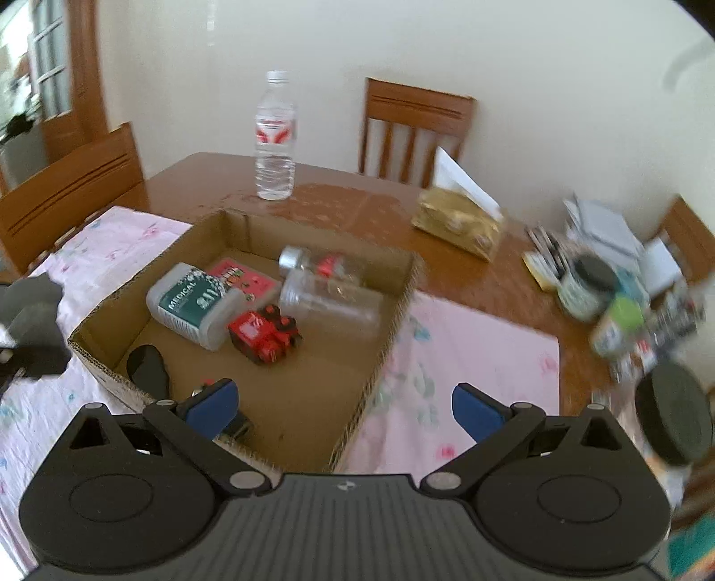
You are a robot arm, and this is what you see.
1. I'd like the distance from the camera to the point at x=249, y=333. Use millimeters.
277 mm
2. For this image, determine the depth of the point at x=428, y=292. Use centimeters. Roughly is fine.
40 cm
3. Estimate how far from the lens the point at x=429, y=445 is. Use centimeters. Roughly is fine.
26 cm
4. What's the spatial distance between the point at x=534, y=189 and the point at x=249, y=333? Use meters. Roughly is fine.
1.22 m
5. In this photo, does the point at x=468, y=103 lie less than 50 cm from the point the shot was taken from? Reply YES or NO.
NO
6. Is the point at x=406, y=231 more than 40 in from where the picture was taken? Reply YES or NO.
NO
